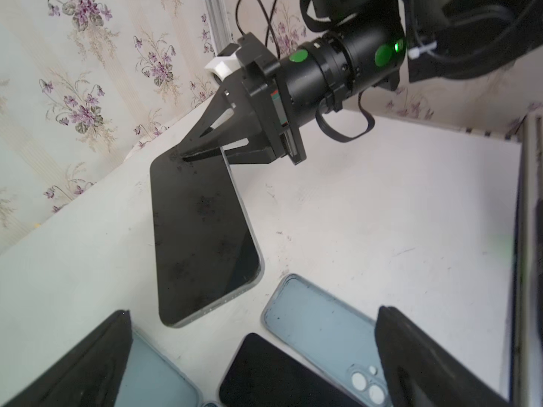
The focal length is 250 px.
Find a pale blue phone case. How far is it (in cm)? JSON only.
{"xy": [323, 328], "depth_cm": 29.6}
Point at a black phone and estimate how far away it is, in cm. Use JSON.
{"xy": [266, 379], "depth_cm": 26.9}
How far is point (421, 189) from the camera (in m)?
0.408
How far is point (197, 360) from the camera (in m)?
0.298
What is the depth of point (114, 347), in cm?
8.5
